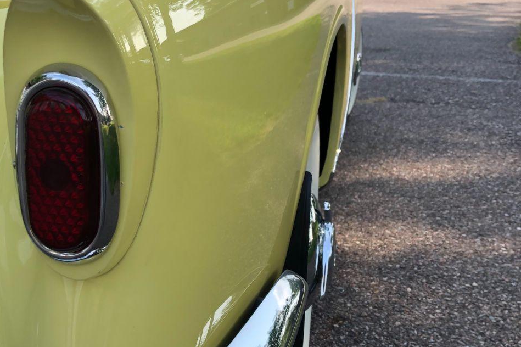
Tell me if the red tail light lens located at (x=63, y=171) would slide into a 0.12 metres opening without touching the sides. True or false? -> true
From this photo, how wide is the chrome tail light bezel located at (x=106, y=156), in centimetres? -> 9.7 centimetres
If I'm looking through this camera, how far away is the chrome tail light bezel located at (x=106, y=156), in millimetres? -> 986 millimetres
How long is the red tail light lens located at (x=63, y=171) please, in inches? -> 6.2 inches
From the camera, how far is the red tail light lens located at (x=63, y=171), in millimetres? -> 1002 millimetres
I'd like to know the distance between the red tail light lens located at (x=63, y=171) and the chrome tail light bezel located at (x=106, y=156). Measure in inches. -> 1.8 inches
